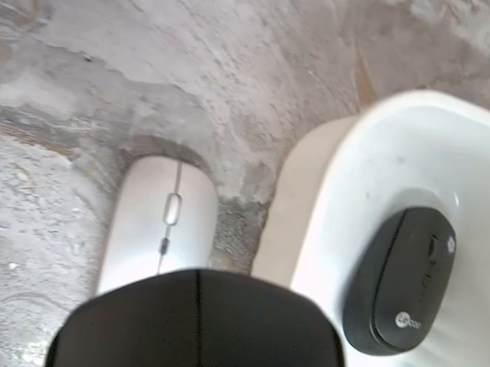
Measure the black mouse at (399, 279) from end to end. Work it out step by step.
Real span ≈ 9.3 cm
Edge pixels: (372, 354), (426, 207)
Span in pixels = sqrt((426 - 372)^2 + (354 - 207)^2) = 157 px
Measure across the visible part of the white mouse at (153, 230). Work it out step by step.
Real span ≈ 5.5 cm
Edge pixels: (112, 221), (212, 244)
Span in pixels = sqrt((212 - 112)^2 + (244 - 221)^2) = 103 px
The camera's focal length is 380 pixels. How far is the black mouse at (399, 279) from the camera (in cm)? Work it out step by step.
Depth = focal length * real span / span in pixels = 380 * 9.3 / 157 = 22.5 cm
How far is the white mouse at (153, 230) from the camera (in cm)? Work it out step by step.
Depth = focal length * real span / span in pixels = 380 * 5.5 / 103 = 20.3 cm
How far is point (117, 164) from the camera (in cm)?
20.2
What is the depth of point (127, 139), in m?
0.200
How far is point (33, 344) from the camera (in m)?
0.214
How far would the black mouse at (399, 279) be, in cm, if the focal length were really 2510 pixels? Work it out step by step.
Depth = focal length * real span / span in pixels = 2510 * 9.3 / 157 = 148.7 cm
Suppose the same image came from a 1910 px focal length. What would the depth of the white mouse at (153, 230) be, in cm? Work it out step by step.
Depth = focal length * real span / span in pixels = 1910 * 5.5 / 103 = 102.0 cm
